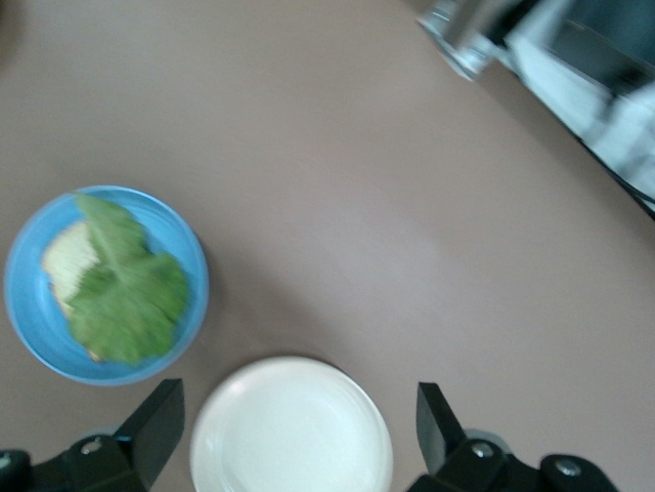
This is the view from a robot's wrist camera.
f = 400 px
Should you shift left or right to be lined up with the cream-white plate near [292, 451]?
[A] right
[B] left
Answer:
[B] left
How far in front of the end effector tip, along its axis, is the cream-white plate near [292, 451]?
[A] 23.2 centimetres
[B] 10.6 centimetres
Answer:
[A] 23.2 centimetres
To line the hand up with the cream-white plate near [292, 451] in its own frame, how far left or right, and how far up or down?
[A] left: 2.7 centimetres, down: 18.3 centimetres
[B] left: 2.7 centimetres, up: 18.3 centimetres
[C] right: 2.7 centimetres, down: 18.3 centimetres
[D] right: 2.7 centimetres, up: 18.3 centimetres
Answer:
[A] left: 2.7 centimetres, down: 18.3 centimetres
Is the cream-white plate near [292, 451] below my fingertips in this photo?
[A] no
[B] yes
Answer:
[B] yes
